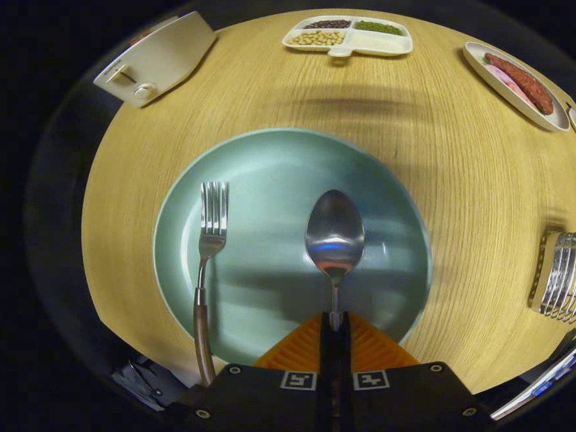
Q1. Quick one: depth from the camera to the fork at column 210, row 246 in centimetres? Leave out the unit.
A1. 16.3

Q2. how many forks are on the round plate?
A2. Just one.

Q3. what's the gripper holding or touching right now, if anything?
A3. It's holding a metal spoon by the handle.

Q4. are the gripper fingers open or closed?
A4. They're closed, pinched together at the tips.

